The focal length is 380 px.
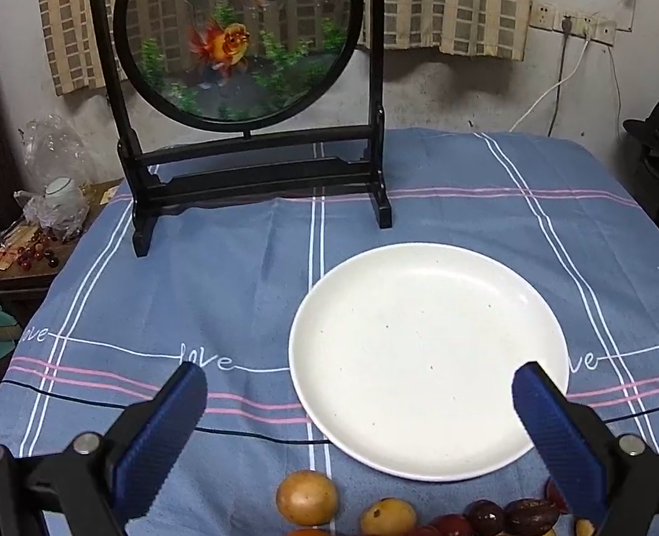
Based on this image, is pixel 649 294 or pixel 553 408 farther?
pixel 649 294

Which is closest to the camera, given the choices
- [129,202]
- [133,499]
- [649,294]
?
[133,499]

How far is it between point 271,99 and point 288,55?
0.060m

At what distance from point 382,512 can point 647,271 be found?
44.5 cm

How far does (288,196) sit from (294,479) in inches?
15.66

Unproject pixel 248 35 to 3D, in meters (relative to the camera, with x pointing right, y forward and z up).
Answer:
(-0.099, 0.379, 0.269)

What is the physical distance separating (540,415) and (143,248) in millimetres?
504

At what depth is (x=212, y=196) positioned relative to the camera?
52.3cm

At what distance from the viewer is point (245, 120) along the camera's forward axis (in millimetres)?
453

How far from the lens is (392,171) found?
577mm

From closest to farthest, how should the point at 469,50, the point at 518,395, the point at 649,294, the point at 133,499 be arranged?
the point at 133,499, the point at 518,395, the point at 649,294, the point at 469,50

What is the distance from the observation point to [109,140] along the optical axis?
1129mm

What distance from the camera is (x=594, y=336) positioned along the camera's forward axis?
331 millimetres

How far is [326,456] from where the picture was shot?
286 mm

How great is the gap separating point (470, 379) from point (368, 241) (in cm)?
22.4

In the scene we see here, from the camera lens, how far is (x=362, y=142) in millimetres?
656

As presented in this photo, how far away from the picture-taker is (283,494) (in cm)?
24.1

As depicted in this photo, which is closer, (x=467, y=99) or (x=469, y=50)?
(x=469, y=50)

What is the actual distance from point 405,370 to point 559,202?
36.3 cm

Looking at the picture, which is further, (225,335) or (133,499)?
(225,335)

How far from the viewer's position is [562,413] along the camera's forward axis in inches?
2.98

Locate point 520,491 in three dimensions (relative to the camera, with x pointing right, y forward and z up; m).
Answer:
(0.149, 0.240, -0.183)

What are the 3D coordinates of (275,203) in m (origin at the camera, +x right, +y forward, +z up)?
(-0.078, 0.536, 0.091)
